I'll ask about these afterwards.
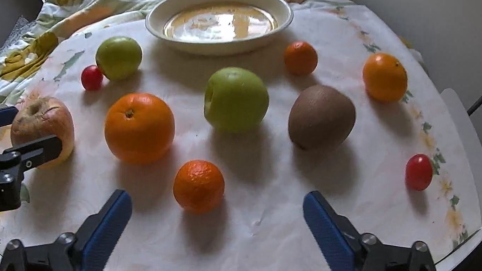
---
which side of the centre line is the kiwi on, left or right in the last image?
Right.

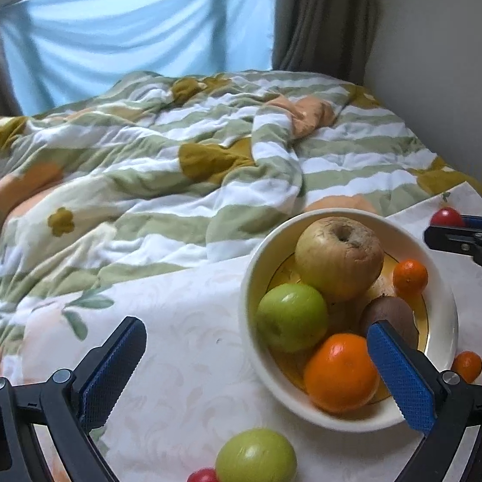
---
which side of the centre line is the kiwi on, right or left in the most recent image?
Right.

